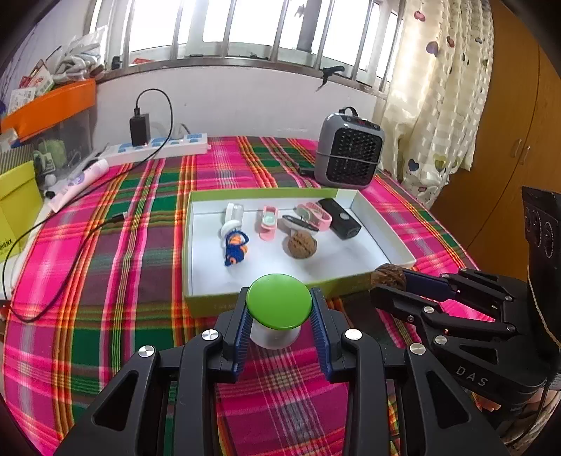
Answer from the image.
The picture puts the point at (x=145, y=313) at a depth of 15.7 cm.
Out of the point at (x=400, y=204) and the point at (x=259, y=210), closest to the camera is the point at (x=259, y=210).
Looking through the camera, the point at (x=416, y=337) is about 17.9 cm away.
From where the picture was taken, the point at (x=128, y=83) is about 34.7 cm away.
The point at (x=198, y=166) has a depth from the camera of 36.2 cm.
